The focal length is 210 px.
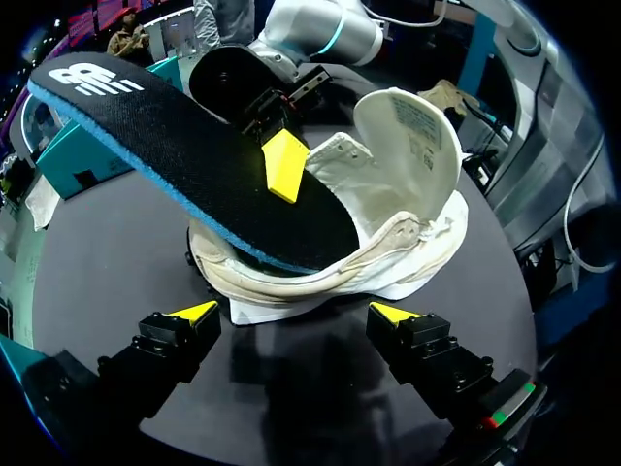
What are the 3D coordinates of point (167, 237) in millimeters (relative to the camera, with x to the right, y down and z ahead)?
(-163, 6, 207)

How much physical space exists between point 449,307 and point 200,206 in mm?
250

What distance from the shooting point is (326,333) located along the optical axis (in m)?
0.168

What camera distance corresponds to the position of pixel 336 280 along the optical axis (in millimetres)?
107

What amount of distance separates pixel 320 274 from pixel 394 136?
0.312 ft

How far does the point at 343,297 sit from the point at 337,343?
0.145ft

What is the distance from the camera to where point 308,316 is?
17.5 centimetres

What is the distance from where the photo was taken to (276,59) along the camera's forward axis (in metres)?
0.184

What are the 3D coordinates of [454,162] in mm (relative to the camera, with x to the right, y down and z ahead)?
(70, -32, 72)

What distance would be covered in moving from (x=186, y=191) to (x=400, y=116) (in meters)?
0.112

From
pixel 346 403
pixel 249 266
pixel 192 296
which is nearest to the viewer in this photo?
pixel 249 266

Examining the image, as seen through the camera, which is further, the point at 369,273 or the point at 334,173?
the point at 334,173

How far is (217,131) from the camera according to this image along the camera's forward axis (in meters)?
0.090

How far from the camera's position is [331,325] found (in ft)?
0.562

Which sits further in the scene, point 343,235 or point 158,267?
point 158,267

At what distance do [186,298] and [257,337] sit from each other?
0.267 ft

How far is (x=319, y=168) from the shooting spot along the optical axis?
0.150m

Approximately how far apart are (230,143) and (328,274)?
0.282 ft

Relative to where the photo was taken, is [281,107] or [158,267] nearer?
[281,107]

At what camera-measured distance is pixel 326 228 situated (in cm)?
13.2

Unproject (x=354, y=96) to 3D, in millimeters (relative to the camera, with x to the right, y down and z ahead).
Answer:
(132, -350, 434)

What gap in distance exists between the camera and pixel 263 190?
0.102 m

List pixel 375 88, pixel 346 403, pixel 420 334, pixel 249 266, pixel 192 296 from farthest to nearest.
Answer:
pixel 375 88 → pixel 192 296 → pixel 346 403 → pixel 249 266 → pixel 420 334
